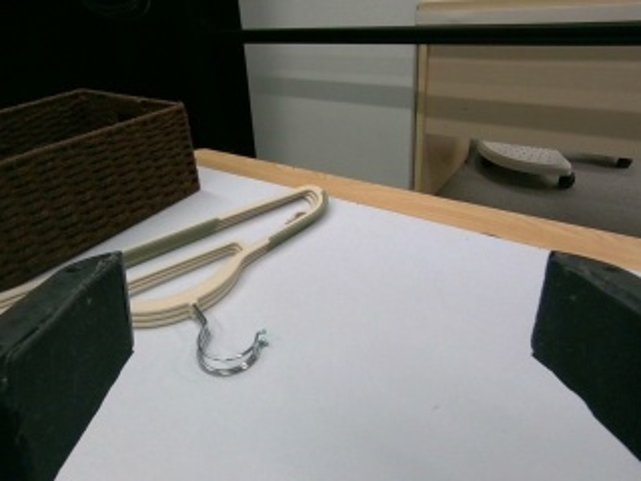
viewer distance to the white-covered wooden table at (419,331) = 34 cm
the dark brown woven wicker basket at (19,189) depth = 40 cm
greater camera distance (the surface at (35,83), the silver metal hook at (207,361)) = the surface at (35,83)
